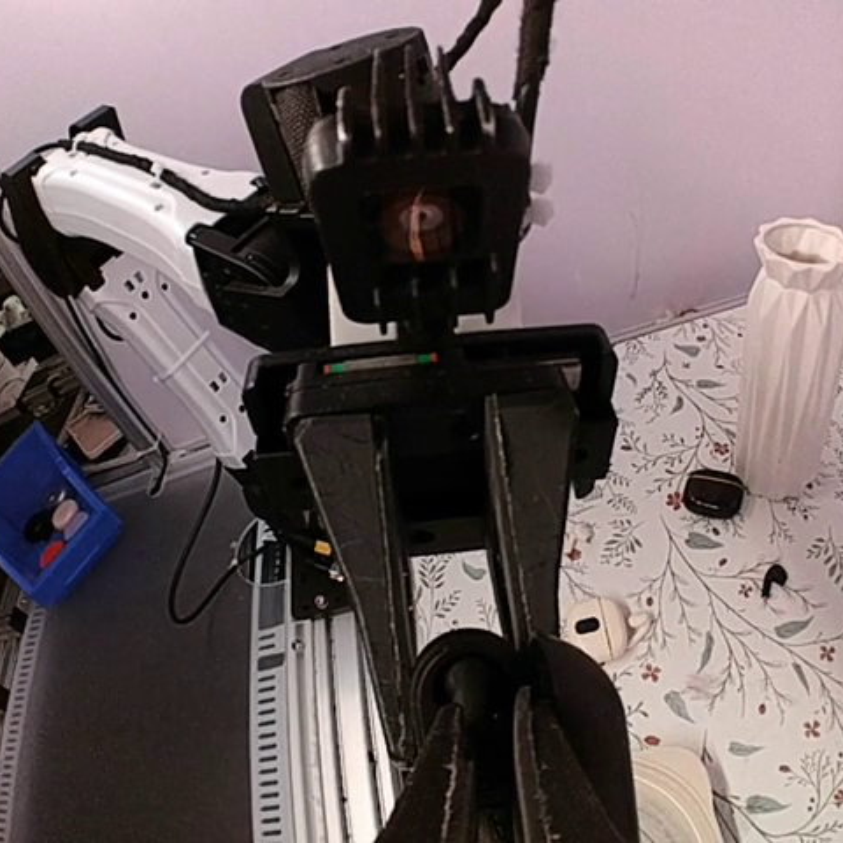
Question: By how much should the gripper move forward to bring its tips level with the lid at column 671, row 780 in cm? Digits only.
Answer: 14.0

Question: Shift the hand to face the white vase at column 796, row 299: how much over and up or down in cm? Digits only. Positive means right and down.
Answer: (20.6, -0.7)

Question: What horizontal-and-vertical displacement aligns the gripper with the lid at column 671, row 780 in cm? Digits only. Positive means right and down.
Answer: (12.4, 27.6)

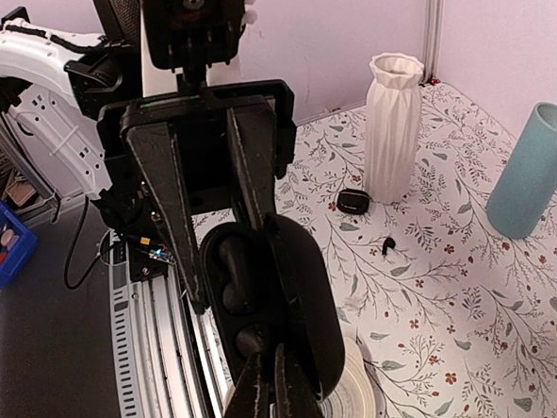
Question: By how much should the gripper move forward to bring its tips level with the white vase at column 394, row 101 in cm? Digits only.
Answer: 32.4

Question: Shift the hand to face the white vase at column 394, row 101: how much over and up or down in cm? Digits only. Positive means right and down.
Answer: (16.0, -4.1)

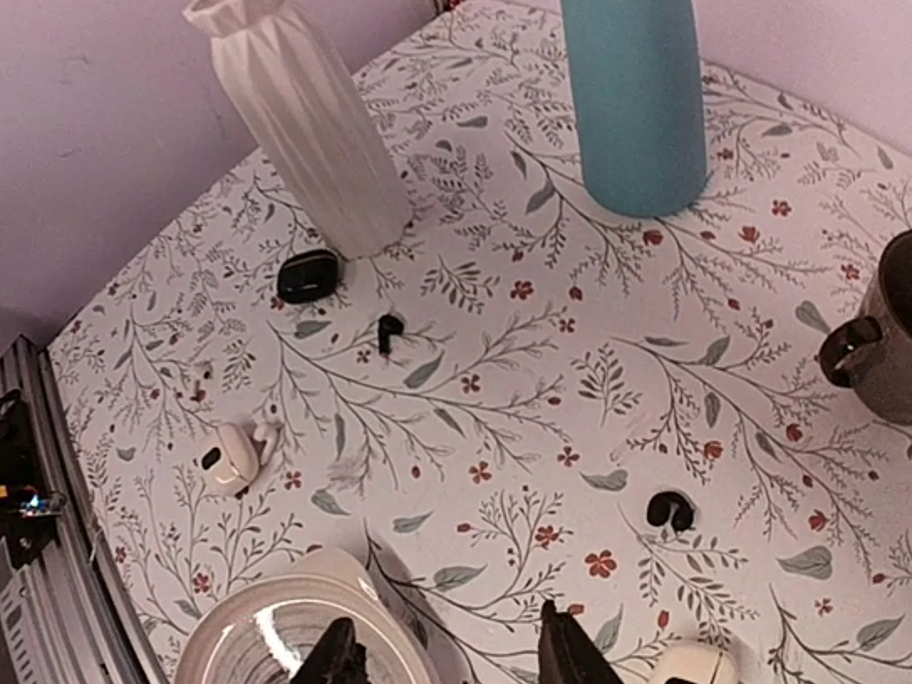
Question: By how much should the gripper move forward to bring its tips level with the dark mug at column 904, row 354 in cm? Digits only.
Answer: 13.9

